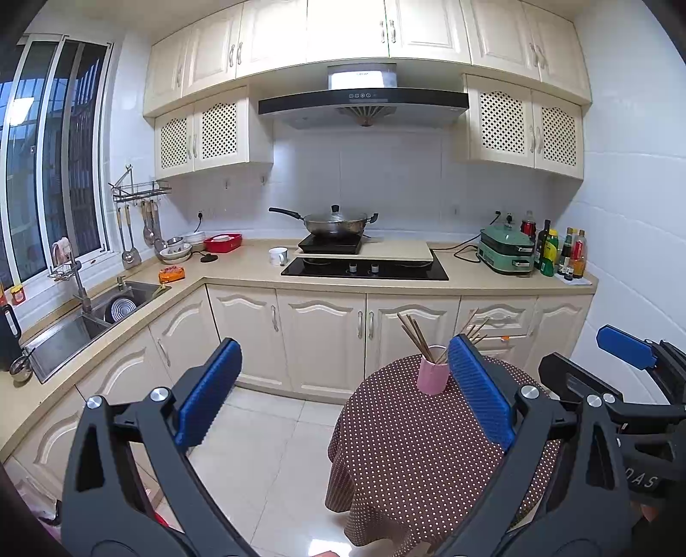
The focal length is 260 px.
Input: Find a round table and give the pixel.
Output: <411, 449>
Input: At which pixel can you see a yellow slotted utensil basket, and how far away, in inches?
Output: I don't see any yellow slotted utensil basket in this image.
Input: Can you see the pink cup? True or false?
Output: True
